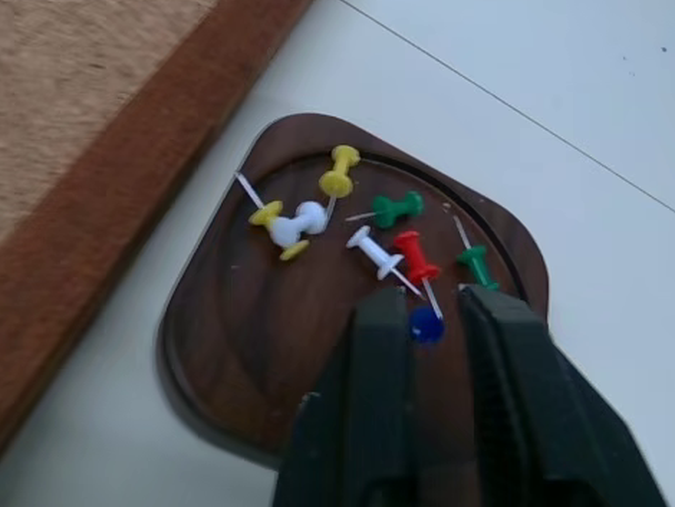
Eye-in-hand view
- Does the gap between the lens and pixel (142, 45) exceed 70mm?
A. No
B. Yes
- B
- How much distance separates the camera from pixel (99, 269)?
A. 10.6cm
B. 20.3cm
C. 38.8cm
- A
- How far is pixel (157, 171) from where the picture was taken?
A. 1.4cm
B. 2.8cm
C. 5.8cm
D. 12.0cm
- D
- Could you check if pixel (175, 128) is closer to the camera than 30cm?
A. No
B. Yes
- B
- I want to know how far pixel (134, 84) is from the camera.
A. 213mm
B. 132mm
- B
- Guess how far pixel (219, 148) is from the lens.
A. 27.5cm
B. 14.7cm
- B
